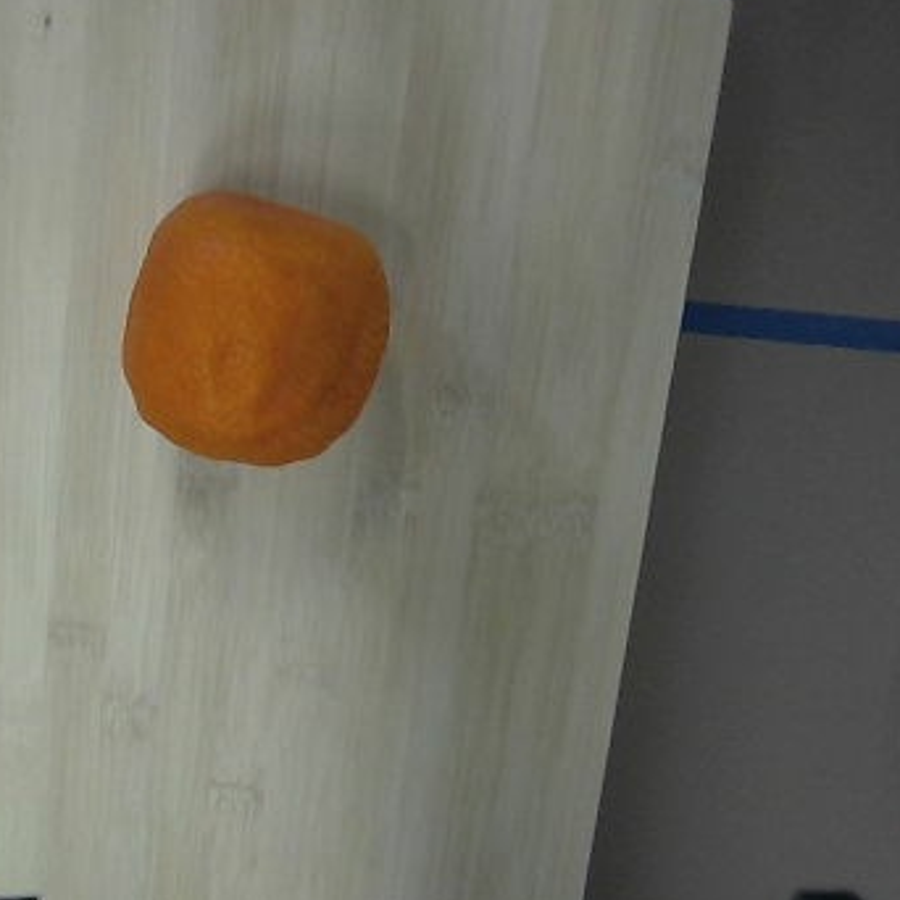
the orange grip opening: 6.8 cm.
